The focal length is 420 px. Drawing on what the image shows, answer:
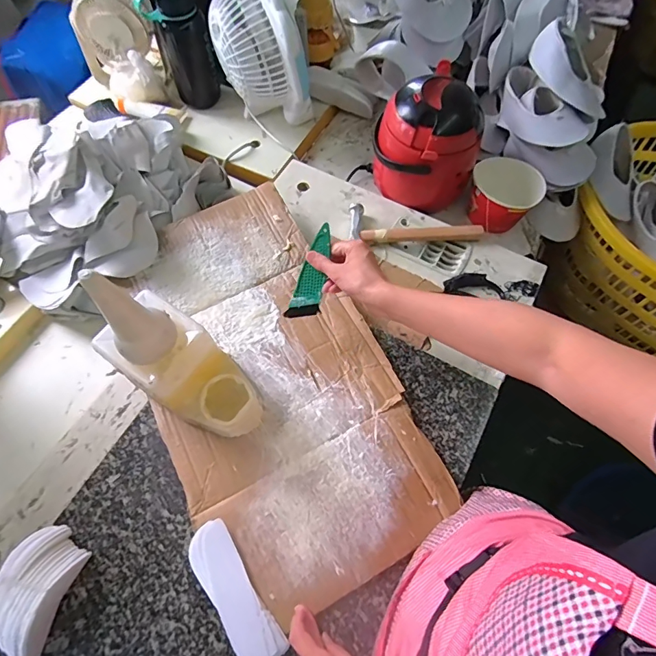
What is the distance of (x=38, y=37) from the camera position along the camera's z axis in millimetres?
1530

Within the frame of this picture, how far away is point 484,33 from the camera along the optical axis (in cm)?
85.4

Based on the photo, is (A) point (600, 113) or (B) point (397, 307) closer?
(B) point (397, 307)

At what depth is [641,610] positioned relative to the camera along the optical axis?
198mm

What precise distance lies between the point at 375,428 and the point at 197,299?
0.348 meters

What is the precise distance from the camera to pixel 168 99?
951 mm

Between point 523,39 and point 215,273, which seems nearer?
point 215,273

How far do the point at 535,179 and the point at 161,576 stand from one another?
2.881ft

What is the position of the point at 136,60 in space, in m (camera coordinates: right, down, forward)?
(-0.405, -0.566, 0.887)

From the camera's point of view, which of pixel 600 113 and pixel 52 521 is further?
pixel 600 113

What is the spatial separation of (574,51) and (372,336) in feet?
2.090

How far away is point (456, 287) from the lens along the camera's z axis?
724 mm

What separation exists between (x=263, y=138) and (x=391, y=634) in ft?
2.889

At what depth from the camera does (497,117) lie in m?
0.853

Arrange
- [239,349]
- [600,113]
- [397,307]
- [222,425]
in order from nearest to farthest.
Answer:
[397,307] → [222,425] → [239,349] → [600,113]

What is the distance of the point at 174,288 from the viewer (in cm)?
69.3

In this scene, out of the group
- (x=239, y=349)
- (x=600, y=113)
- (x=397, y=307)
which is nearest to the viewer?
(x=397, y=307)

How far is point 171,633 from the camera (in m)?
0.501

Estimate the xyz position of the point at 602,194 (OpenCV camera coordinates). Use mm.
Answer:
(555, -270, 849)

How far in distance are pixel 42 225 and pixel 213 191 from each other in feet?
0.923

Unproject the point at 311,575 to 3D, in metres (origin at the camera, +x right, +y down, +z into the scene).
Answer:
(-0.021, 0.306, 0.520)

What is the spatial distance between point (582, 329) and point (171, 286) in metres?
0.585

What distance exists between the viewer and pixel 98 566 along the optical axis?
0.530 meters
